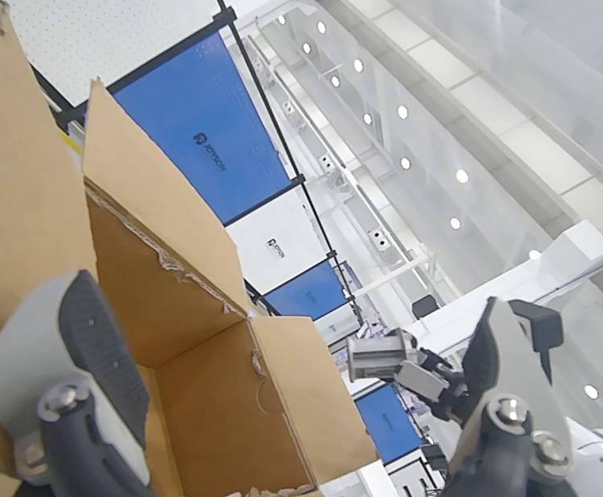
estimated depth of point [492, 204] (centimeters) = 722
point-to-point distance point [282, 155]–point [261, 263] (centimeters) = 135
depth at point [494, 83] (centimeters) = 675
